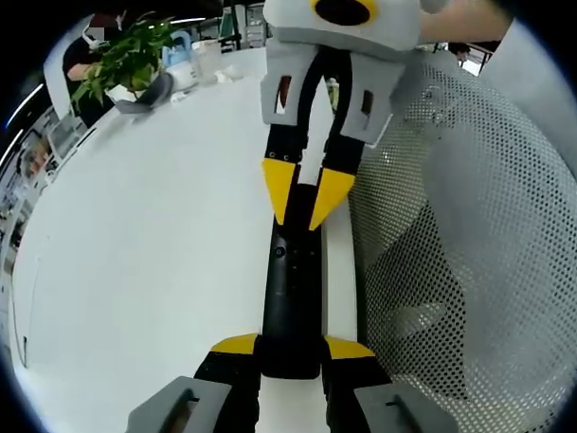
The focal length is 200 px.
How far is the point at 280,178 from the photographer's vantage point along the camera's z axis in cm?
12.6

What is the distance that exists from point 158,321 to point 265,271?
103 millimetres

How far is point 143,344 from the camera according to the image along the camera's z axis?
0.110m

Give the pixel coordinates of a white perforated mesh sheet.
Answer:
(474, 239)

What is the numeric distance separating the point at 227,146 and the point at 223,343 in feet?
0.749

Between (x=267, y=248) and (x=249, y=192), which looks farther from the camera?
(x=249, y=192)

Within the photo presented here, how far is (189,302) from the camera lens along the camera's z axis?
134 mm

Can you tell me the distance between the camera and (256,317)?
12.8 centimetres

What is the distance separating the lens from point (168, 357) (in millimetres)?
106

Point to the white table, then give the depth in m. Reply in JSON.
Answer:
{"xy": [152, 248], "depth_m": 0.162}

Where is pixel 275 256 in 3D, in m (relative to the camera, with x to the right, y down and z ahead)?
(-0.009, 0.027, 0.135)

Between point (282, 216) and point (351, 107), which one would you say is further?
point (282, 216)

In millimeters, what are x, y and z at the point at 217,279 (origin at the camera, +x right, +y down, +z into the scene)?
(-56, 49, 145)

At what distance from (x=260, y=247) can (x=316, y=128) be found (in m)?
0.189

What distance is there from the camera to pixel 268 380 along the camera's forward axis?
0.333 ft

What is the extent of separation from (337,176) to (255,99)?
31.3 cm

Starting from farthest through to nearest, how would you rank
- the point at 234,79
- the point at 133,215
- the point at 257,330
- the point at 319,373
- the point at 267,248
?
the point at 234,79, the point at 133,215, the point at 267,248, the point at 257,330, the point at 319,373

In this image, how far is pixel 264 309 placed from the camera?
0.119m

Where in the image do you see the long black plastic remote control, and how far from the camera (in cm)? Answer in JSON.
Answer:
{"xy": [291, 296], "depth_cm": 11.9}

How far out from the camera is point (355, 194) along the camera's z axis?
0.196 metres

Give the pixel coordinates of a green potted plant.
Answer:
(123, 59)
